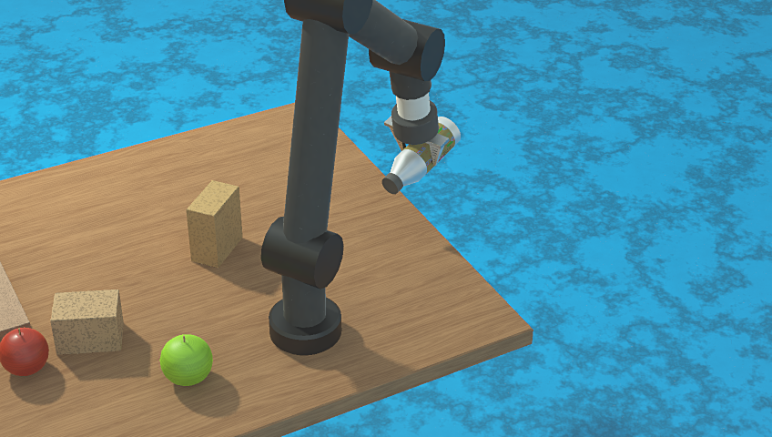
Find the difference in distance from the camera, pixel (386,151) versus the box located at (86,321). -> Along the optical axis, pixel (386,151) lies beyond the box located at (86,321) by 1.64 m.
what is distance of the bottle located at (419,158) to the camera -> From the lens, the bottle located at (419,158) is about 1.99 m away.
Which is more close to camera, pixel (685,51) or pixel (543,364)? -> Of the two, pixel (685,51) and pixel (543,364), the one nearest the camera is pixel (543,364).
